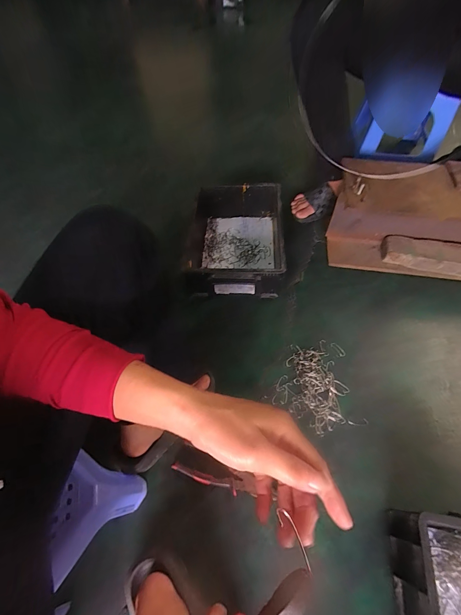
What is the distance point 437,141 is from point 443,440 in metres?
0.926

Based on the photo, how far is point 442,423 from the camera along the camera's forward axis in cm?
58.9

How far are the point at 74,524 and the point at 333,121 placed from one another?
1.139m

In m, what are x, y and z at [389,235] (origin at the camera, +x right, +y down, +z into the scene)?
(0.454, -0.206, 0.802)

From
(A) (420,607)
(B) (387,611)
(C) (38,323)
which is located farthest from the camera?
(B) (387,611)

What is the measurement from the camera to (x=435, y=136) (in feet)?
3.012

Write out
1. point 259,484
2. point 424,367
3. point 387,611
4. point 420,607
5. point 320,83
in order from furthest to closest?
point 320,83
point 424,367
point 387,611
point 420,607
point 259,484

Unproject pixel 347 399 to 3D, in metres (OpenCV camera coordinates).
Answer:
(0.258, 0.202, 0.615)

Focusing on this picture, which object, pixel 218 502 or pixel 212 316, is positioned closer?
pixel 218 502

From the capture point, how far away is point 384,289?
0.777 m

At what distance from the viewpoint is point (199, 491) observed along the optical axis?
530 millimetres

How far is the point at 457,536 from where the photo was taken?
0.480 meters

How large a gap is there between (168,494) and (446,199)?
873mm

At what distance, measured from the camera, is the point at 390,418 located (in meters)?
0.592

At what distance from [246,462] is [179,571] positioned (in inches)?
15.97

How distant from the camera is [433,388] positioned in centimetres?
62.0

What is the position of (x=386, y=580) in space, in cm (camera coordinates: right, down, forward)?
(26.0, 45.3, 46.5)

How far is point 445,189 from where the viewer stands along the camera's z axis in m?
0.663

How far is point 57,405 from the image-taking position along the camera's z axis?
0.268 meters

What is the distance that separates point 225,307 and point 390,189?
486 millimetres

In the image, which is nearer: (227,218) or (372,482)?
(372,482)

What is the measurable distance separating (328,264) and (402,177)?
10.65 inches

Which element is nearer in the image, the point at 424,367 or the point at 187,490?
the point at 187,490
